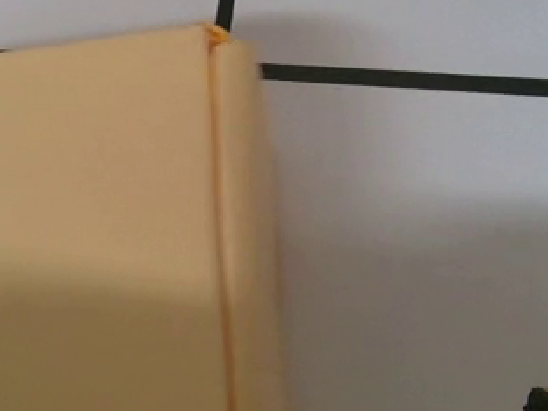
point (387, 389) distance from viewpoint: 5.3 in
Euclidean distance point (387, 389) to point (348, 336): 0.5 in
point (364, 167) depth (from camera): 5.8 in
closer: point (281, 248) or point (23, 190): point (23, 190)
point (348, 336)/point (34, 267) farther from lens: point (348, 336)
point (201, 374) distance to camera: 3.7 in
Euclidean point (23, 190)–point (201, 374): 1.6 in
